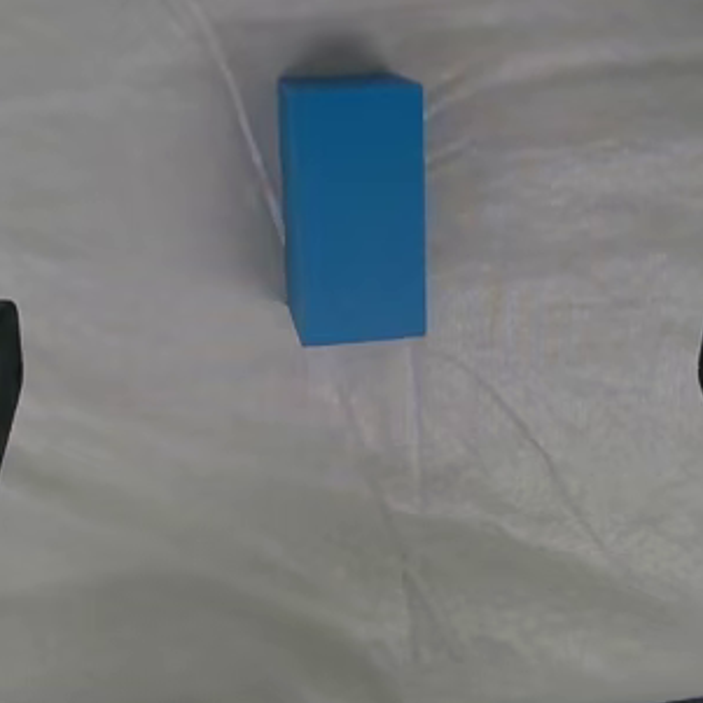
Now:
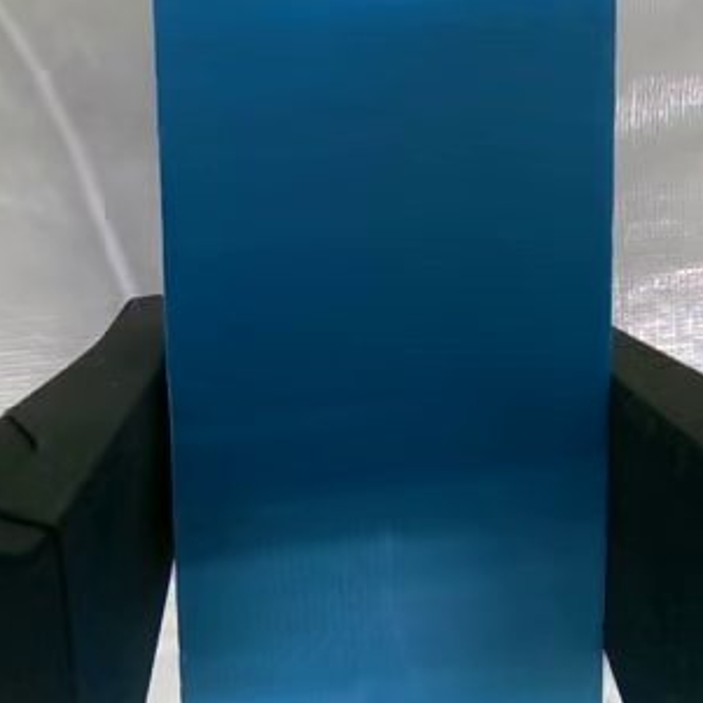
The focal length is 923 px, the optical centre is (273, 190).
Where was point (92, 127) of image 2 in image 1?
[240, 72]
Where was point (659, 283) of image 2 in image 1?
[516, 157]
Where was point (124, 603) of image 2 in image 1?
on the gripper
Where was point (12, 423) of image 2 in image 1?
on the gripper
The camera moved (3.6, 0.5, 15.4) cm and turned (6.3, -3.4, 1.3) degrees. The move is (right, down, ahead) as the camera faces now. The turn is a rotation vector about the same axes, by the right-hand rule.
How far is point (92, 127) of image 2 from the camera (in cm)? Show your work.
Match in image 1: (240, 72)
Lens distortion: small
Without the rotation = (240, 72) rotated by (-6.3, 3.4, -1.3) degrees = (293, 174)
Shift in x = 293 - 92 = 201 px
Pixels from centre = 293 - 273 = 20 px
Depth = (focal length · move right - pixels from centre · move ahead) / shift = (923 · 3.6 - 20 · 15.4) / 201 = (3322.8 - 308) / 201 = 3014.8 / 201 = 15.0 cm
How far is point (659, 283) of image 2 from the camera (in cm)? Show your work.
Match in image 1: (516, 157)
Lens distortion: small
Without the rotation = (516, 157) rotated by (-6.3, 3.4, -1.3) degrees = (576, 253)
Shift in x = 576 - 659 = -83 px
Pixels from centre = 576 - 273 = 303 px
Depth = (focal length · move right - pixels from centre · move ahead) / shift = (923 · 3.6 - 303 · 15.4) / (-83) = (3322.8 - 4666.2) / (-83) = -1343.4 / (-83) = 16.2 cm
